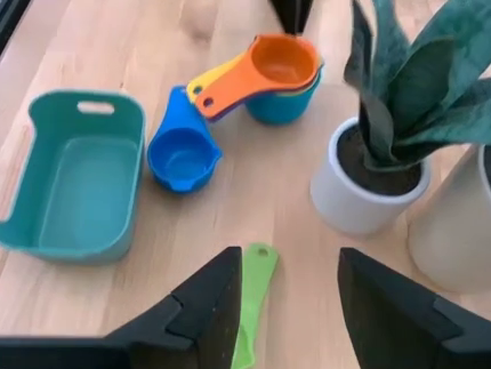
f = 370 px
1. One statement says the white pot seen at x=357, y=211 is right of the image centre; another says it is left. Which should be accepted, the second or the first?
the first
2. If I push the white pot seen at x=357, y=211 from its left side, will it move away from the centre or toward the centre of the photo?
away from the centre
